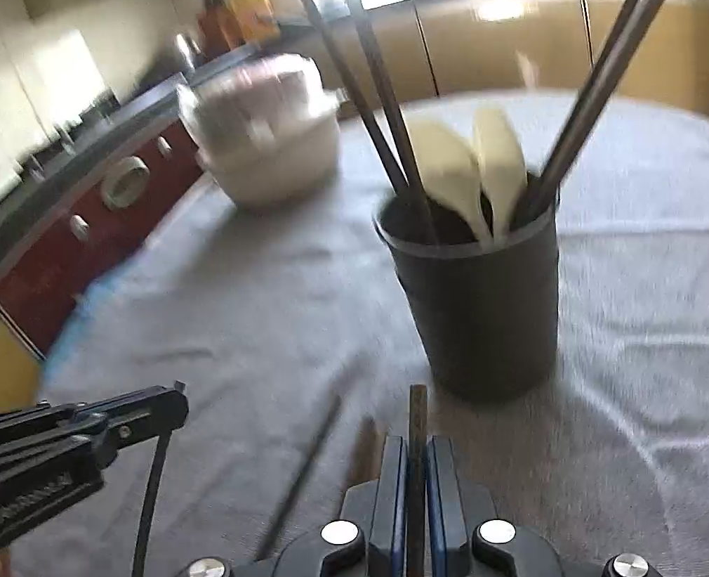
[request] In terms of distance to the camera, which is greater: the spot at x=502, y=313 or the spot at x=160, y=3?
[reply] spot at x=160, y=3
[request] Check which of the spot at x=703, y=381 and the spot at x=708, y=231 is farther from the camera.
[reply] spot at x=708, y=231
[request] Which one's nearer, the black utensil holder at x=481, y=303 or the spot at x=250, y=253?
[reply] black utensil holder at x=481, y=303
[request] The spot at x=358, y=135 is further than the spot at x=357, y=355 by how much in centimeters? Digits only.
[reply] 33.8
